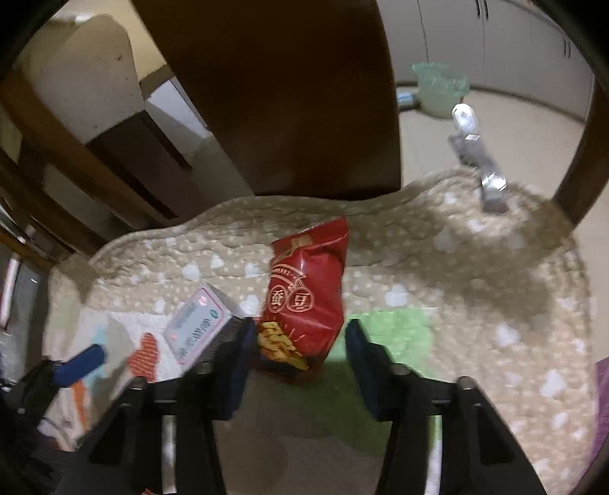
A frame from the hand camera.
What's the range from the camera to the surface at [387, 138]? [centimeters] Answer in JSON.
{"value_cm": 9.3}

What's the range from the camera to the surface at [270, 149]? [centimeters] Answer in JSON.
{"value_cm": 11.3}

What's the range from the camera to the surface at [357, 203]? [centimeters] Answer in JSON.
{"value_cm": 12.7}

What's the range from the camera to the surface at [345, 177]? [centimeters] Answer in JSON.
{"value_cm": 12.1}

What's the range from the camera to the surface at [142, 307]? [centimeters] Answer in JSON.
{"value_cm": 18.1}

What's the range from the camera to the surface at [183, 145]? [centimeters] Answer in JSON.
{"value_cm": 114.6}

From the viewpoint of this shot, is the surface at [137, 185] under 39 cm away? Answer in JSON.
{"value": true}

